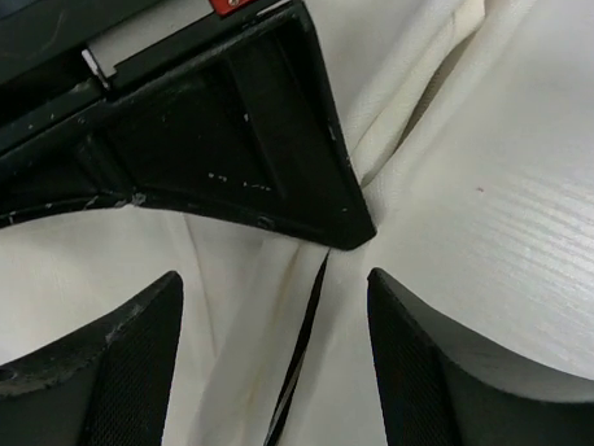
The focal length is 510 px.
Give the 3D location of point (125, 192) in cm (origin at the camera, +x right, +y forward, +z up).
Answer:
(-4.3, 12.5, 0.8)

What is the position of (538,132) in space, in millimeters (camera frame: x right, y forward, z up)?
(82, 174, 31)

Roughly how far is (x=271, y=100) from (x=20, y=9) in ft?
0.204

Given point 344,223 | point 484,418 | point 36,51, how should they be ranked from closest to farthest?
point 484,418, point 36,51, point 344,223

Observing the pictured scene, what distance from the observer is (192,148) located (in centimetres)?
13.2

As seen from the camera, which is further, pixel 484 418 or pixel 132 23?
pixel 132 23

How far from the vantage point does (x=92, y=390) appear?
7.8 cm

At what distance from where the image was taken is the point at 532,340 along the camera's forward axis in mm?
166

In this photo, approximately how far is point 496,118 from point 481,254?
48 millimetres

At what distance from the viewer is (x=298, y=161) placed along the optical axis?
148mm

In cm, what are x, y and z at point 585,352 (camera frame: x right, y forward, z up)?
(9.0, 16.1, -4.0)

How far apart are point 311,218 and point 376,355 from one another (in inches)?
1.80

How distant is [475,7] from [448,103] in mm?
33

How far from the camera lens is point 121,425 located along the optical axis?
0.303 ft

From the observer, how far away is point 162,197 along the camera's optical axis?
13.2 centimetres

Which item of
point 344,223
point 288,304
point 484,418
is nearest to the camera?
point 484,418

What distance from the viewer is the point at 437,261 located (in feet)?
0.583

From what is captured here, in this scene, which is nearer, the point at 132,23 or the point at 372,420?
the point at 132,23

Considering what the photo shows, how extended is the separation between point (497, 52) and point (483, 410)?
150 millimetres

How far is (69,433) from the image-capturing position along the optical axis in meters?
0.070

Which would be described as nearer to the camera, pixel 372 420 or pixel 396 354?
pixel 396 354

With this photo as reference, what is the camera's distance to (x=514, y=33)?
181 millimetres

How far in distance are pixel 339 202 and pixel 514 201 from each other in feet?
0.202
